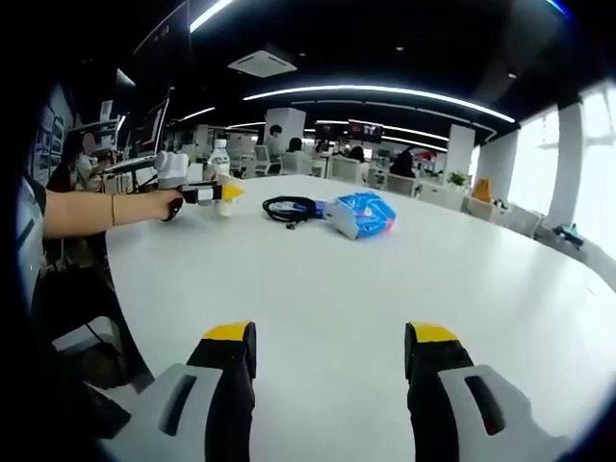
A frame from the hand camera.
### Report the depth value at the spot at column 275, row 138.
The camera is 4.50 meters from the spot at column 275, row 138.

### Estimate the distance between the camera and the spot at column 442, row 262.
The camera is 0.35 meters from the spot at column 442, row 262.

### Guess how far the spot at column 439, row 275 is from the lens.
Close to 0.30 meters.

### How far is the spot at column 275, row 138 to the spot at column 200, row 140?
Just about 2.39 meters.

